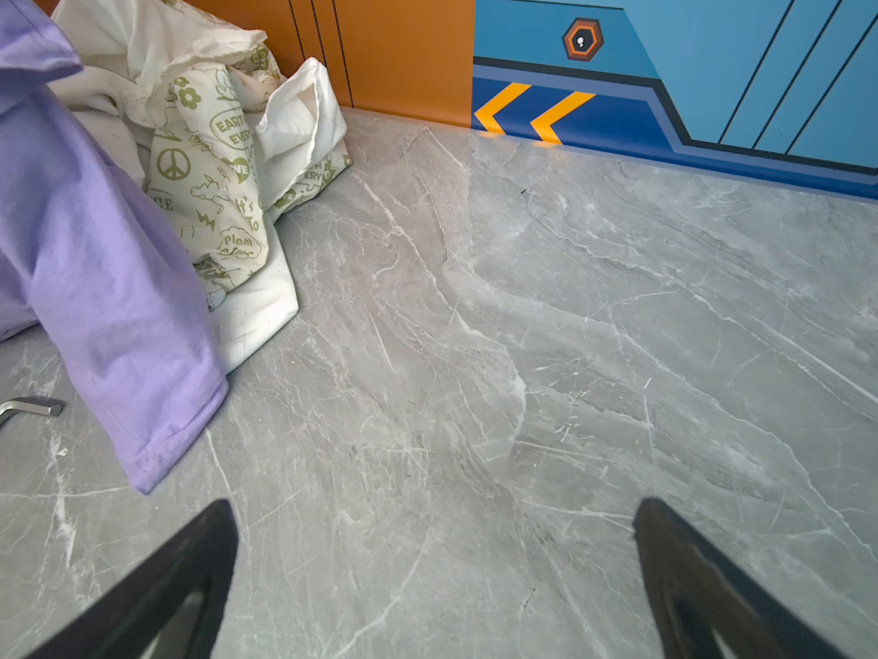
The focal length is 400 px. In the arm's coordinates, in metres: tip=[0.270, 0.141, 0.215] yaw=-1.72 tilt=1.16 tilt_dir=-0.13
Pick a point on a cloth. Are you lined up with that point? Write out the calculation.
Cloth: pixel (20, 232)
Spot straight below the gripper: (450, 598)
Gap right in the picture ≈ -0.259 m
Gap up in the picture ≈ 0.166 m
Picture right, in the arm's axes = (cos(yaw), sin(yaw)) = (cos(-1.72), sin(-1.72)) = (-0.149, -0.989)
Picture up, in the arm's axes = (-sin(yaw), cos(yaw)) = (0.989, -0.149)
Move = gap right * picture right + gap up * picture up = -0.259 * (-0.149, -0.989) + 0.166 * (0.989, -0.149) = (0.203, 0.231) m
New position = tip + move = (0.270, 0.141) + (0.203, 0.231) = (0.473, 0.372) m
Distance to move = sqrt(0.203^2 + 0.231^2) = 0.308 m
Lined up (within 0.02 m)? 0.308 >= 0.02, so no
